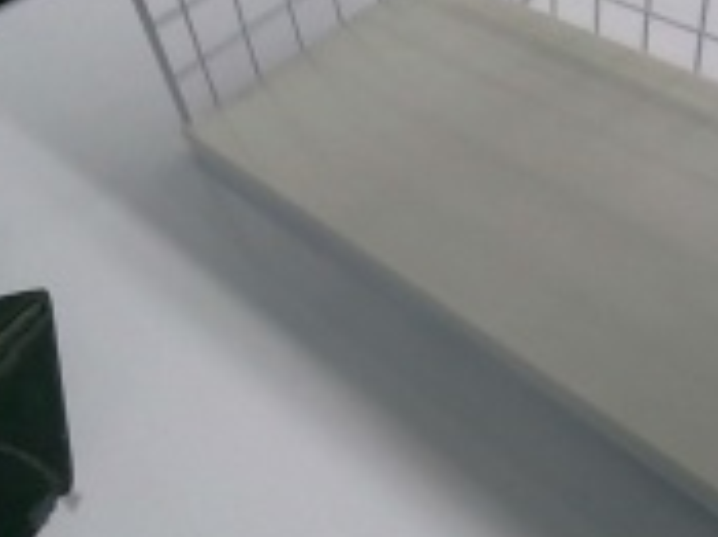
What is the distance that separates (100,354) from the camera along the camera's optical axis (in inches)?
13.06

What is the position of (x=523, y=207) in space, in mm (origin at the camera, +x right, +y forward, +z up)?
(60, 320, 22)

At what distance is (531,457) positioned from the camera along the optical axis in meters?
0.27

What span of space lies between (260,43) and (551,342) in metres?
0.23

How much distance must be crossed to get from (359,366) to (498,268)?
0.06 metres

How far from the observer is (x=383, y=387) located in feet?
0.98

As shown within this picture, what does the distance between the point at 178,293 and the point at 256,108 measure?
93 millimetres

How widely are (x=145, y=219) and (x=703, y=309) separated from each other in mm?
223

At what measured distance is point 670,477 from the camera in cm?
24.8

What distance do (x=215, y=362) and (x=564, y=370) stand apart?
0.405 ft

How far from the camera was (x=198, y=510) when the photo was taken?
28.2cm

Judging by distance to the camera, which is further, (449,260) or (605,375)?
(449,260)

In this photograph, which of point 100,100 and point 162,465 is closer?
point 162,465

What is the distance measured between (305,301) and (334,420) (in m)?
0.05

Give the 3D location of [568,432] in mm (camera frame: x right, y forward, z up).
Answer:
(65, 273, -51)

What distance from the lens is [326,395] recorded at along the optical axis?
30.0 centimetres

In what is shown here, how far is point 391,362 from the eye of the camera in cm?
30.4

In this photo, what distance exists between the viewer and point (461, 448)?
277 mm

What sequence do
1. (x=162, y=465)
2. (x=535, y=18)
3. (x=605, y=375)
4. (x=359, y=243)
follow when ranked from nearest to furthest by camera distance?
(x=605, y=375)
(x=162, y=465)
(x=359, y=243)
(x=535, y=18)

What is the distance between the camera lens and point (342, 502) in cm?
27.3

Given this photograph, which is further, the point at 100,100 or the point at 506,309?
the point at 100,100

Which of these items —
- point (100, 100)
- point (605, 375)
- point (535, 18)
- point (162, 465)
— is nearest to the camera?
point (605, 375)

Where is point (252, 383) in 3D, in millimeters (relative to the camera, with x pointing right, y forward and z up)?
(-36, 310, -40)
